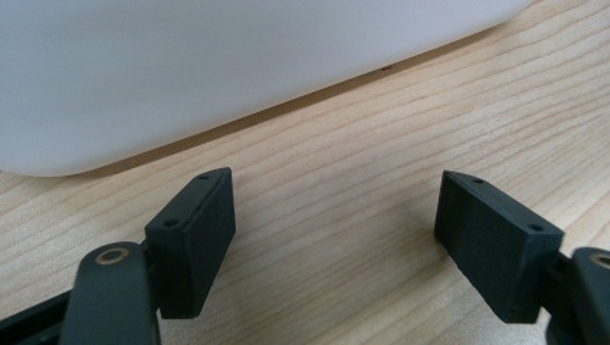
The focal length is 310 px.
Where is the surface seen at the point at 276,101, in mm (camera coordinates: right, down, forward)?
(-11, -27, 118)

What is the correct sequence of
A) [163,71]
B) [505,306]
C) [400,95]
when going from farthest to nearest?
[400,95] → [163,71] → [505,306]

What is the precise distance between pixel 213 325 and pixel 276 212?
0.132 feet

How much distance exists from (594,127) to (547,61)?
0.130ft

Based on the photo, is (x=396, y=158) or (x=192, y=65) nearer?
(x=192, y=65)

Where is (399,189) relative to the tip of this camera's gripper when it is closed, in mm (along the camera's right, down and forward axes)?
(25, -2, 1)

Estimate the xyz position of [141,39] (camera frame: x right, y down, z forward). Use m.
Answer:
(-0.040, -0.032, 0.075)

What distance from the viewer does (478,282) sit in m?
0.073

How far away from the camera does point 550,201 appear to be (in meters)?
0.111

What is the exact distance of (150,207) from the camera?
0.361 ft

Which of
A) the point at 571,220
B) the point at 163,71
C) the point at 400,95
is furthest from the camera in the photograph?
the point at 400,95

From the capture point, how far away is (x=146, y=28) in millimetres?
73

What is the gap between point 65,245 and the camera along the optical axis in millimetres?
103

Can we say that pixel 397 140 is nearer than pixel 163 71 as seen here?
No

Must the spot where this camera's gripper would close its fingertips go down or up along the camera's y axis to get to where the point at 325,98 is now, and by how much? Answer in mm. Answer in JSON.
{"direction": "up", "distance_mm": 39}

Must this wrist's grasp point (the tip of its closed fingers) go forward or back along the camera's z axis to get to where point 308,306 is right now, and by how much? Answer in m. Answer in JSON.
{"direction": "back", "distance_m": 0.018}

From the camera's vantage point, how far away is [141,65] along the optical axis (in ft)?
0.265

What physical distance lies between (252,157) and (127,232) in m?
0.050

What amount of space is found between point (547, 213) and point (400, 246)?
55 millimetres

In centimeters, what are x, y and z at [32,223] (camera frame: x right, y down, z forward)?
(-9.4, 1.7, 10.7)

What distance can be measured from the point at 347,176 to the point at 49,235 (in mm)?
105

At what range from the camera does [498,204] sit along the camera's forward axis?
0.069m

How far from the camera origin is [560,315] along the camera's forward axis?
5.6cm

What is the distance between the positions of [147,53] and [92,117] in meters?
0.027

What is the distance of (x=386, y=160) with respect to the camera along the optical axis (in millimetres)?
120

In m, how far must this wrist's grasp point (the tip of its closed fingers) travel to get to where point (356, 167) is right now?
0.014
